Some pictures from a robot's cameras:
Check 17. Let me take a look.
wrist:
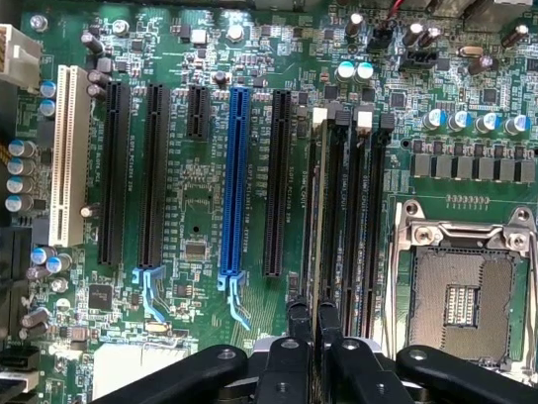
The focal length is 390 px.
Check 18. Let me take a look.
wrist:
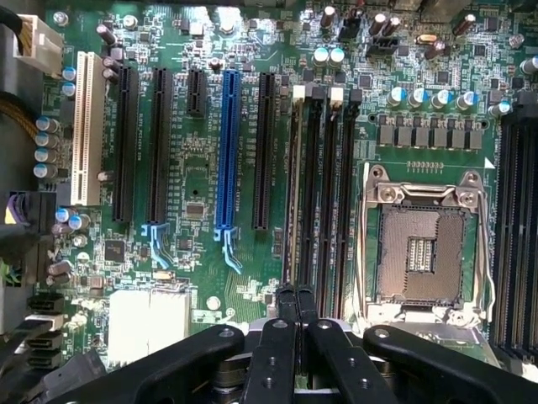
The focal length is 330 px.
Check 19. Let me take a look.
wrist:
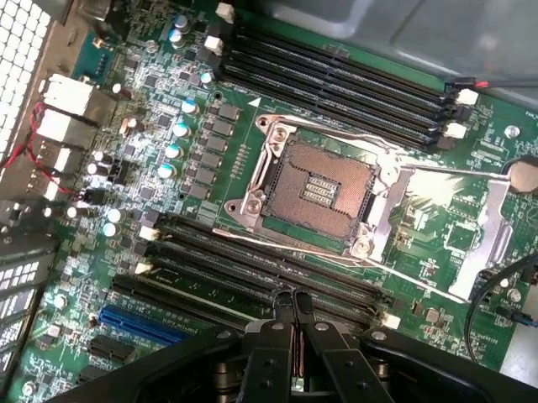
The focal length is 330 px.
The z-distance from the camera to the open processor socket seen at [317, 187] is 20.2 cm.
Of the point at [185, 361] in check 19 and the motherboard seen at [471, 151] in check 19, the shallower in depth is the point at [185, 361] in check 19.
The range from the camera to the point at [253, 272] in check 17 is 19.6 cm.
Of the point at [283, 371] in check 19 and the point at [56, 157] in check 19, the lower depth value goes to the point at [283, 371] in check 19.
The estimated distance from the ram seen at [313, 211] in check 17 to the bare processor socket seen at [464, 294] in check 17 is 8.6 cm.
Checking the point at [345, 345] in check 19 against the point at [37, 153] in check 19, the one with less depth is the point at [345, 345] in check 19.
